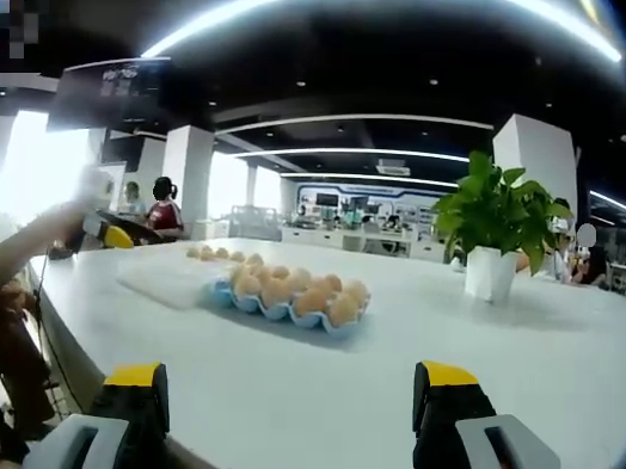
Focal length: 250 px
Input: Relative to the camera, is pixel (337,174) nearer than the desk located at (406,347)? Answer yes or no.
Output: no
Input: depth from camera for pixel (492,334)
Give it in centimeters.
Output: about 30.6 cm
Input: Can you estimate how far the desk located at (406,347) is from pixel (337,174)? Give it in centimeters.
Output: about 574.0 cm
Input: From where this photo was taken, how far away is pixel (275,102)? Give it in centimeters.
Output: about 349.6 cm
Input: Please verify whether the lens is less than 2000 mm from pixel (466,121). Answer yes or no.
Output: no
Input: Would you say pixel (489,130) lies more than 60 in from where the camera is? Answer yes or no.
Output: yes
